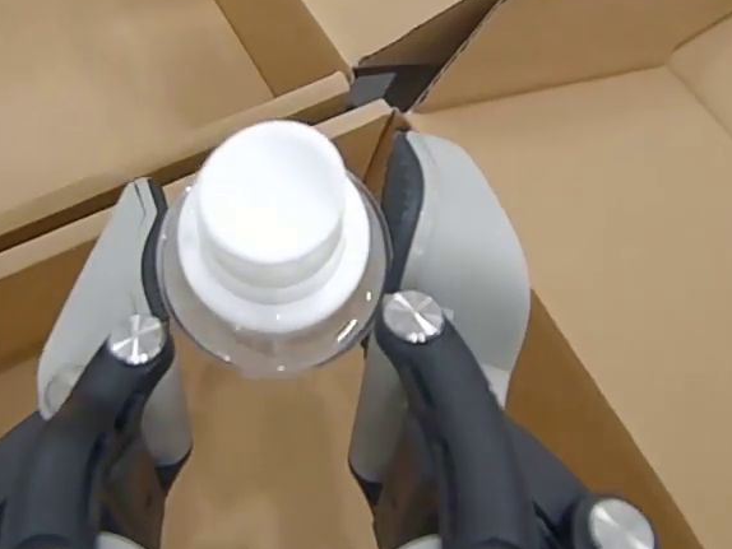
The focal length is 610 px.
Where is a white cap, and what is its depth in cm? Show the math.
Location: (241, 228)
Endpoints: (225, 142), (316, 324)
Size in pixels = √((316 − 225)² + (324 − 142)²) = 203 px
Physical size ≈ 3.2 cm
Distance from the camera = focal length × physical size / size in pixels = 610 × 3.2 / 203 = 9.6 cm
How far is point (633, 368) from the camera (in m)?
0.189
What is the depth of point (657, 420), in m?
0.180
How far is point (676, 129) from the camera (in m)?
0.293
